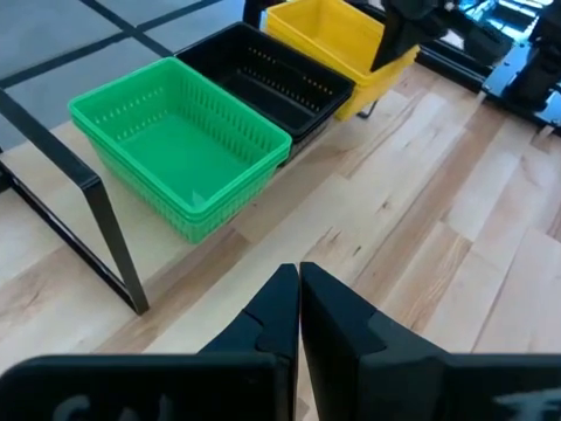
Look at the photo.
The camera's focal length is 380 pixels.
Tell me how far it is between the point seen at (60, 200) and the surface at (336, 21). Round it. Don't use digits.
thirty-nine centimetres

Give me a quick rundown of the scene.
Green, black and yellow plastic baskets sit in a row on a light wood-look surface, with a black metal frame at the left. Dark gripper jaws reach in from the bottom edge, and more dark equipment is visible at the upper right. The green and black baskets look empty inside.

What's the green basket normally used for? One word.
Storage

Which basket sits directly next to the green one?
The black basket is right next to the green one.

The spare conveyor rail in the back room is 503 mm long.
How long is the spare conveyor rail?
The spare conveyor rail is 503 mm long.

